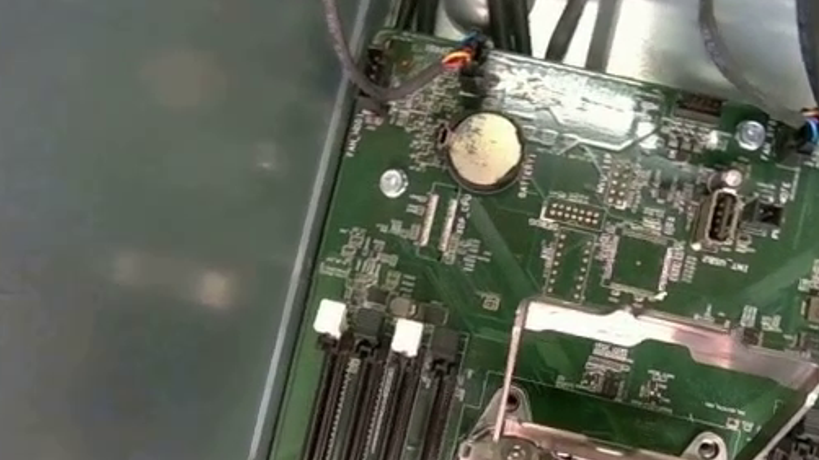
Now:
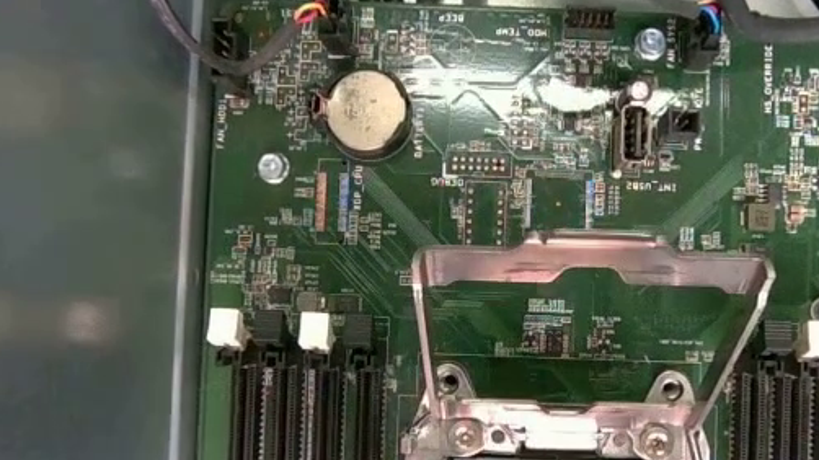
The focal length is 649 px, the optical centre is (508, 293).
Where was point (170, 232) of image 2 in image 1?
[297, 224]
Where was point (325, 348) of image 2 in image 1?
[413, 354]
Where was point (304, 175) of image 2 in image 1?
[418, 194]
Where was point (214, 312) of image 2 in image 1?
[324, 303]
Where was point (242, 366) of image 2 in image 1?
[335, 352]
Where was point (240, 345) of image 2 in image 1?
[339, 335]
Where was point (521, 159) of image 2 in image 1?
[613, 216]
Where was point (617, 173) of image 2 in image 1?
[697, 246]
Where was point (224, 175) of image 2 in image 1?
[349, 180]
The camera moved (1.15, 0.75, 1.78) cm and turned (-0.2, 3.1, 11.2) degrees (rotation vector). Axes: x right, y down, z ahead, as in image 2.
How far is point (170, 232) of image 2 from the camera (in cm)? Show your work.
In image 1: (297, 224)
Lens distortion: small
With the camera's turn undone = (297, 224) rotated by (0.2, -3.1, -11.2) degrees = (248, 267)
Parallax in x = 248 - 170 = 78 px
Pixels from centre = 248 - 508 = -260 px
Depth = (focal length * move right - pixels from centre * move ahead) / parallax = (649 * 1.15 - (-260) * 1.78) / 78 = (746.35 - (-462.8)) / 78 = 1209.15 / 78 = 15.5 cm
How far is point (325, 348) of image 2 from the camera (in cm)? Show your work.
In image 1: (413, 354)
Lens distortion: small
With the camera's turn undone = (413, 354) rotated by (0.2, -3.1, -11.2) degrees = (391, 373)
Parallax in x = 391 - 325 = 66 px
Pixels from centre = 391 - 508 = -117 px
Depth = (focal length * move right - pixels from centre * move ahead) / parallax = (649 * 1.15 - (-117) * 1.78) / 66 = (746.35 - (-208.26)) / 66 = 954.61 / 66 = 14.5 cm
